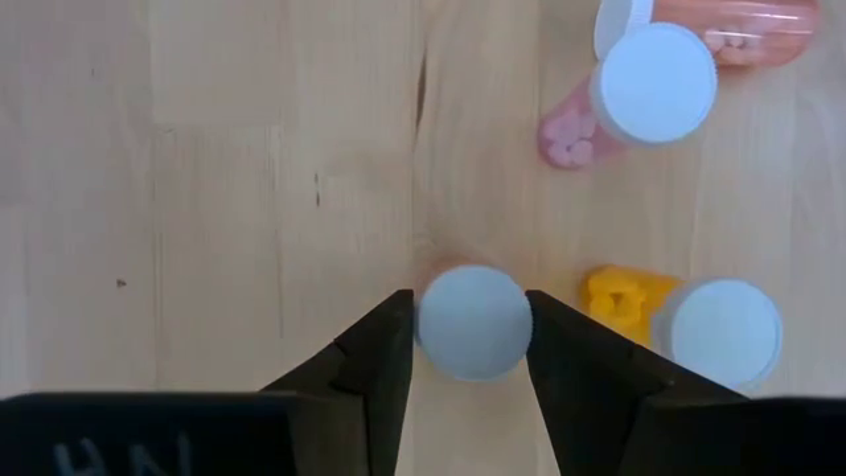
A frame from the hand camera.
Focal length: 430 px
If this image were rotated 180 degrees, which side of the orange bottle at <722, 335> would the gripper be on, left or right?
Answer:
right
If objects are stored in an array ordered by image column, with index 0 at the left, which gets index 0: the orange bottle at <722, 335> or the upright pink bottle at <472, 321>?
Answer:
the upright pink bottle
